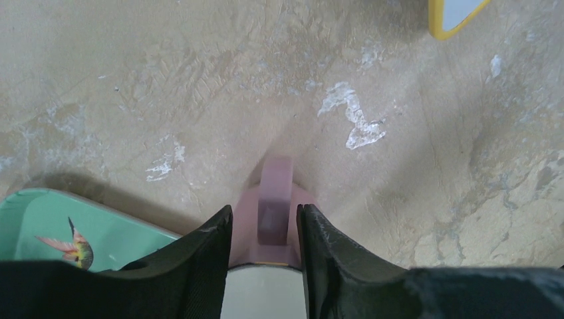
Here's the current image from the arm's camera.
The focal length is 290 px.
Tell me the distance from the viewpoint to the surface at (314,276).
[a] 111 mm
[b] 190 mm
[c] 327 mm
a
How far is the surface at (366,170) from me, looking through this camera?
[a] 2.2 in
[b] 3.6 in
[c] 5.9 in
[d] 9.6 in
d
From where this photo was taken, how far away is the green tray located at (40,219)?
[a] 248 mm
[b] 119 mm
a
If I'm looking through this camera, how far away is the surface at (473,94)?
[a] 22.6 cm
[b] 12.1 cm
a
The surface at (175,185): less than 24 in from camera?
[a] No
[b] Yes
b
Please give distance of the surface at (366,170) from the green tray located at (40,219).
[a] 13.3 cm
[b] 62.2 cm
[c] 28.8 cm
c
